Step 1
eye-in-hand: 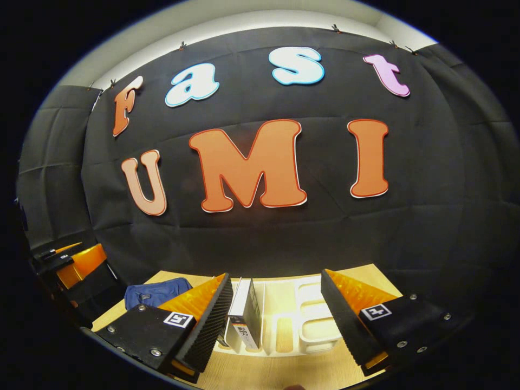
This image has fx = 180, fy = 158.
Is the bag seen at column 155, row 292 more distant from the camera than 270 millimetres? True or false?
True.
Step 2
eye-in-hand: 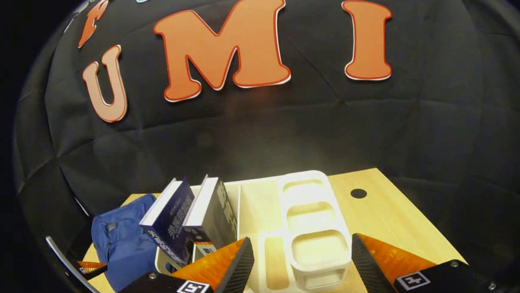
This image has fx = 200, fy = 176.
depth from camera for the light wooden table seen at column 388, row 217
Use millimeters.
Around 418 millimetres.
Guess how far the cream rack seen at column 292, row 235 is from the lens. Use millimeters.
Around 281 millimetres.
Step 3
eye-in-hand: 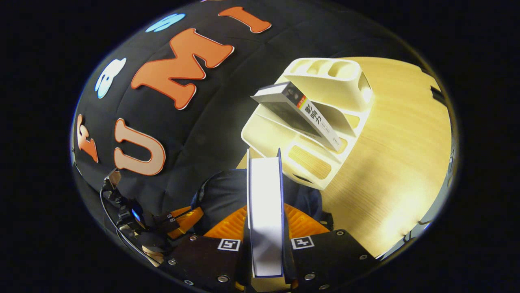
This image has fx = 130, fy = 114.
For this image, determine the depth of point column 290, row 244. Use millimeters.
Around 62 millimetres.
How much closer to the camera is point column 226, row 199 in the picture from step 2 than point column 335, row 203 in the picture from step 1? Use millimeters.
184 millimetres.
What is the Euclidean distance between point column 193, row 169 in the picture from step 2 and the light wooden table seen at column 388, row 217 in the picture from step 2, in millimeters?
Around 649 millimetres.
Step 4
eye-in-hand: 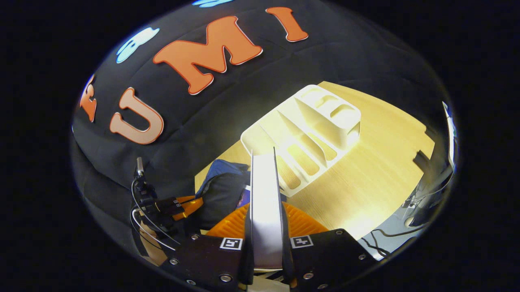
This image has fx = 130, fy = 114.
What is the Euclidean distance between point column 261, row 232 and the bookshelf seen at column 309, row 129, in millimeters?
Around 513 millimetres.
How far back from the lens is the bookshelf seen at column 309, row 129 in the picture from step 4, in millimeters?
Around 527 millimetres.
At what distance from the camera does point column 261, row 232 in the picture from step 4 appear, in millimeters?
Around 92 millimetres.
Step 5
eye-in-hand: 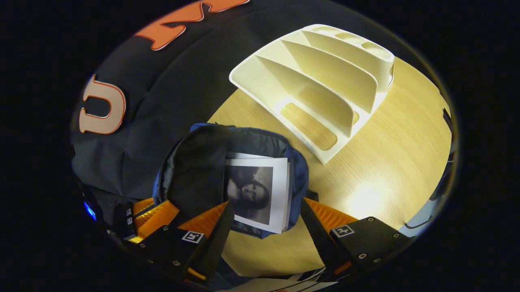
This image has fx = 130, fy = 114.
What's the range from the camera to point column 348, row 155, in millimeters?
Around 236 millimetres.
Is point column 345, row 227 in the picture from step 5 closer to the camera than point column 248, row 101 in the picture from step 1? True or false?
True.
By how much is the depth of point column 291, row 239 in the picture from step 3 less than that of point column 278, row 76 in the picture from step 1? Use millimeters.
407 millimetres.
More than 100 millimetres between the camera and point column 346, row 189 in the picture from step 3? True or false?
True.
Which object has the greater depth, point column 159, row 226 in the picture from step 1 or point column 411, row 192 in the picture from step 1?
Point column 159, row 226 in the picture from step 1.
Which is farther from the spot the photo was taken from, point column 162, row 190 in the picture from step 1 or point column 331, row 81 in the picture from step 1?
Point column 162, row 190 in the picture from step 1.
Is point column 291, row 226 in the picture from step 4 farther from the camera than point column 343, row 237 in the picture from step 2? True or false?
False.
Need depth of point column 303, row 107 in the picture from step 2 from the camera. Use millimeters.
Around 532 millimetres.
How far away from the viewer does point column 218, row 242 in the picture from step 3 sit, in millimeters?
Around 61 millimetres.
